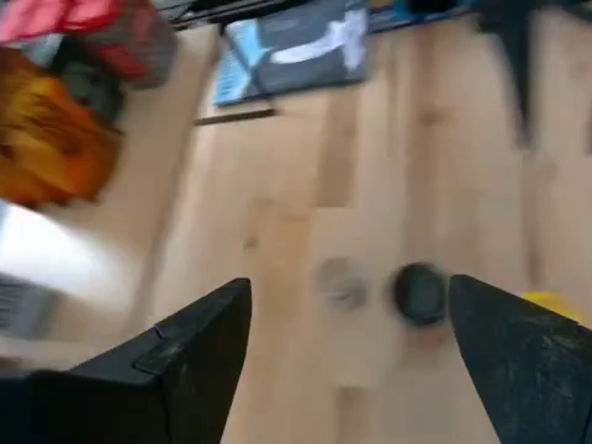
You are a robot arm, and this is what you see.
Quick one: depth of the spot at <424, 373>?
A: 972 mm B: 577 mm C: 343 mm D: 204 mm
C
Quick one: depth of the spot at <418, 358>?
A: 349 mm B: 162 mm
A
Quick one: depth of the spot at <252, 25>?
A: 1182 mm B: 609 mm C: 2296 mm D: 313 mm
B
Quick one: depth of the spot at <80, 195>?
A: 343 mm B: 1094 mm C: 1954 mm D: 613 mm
A
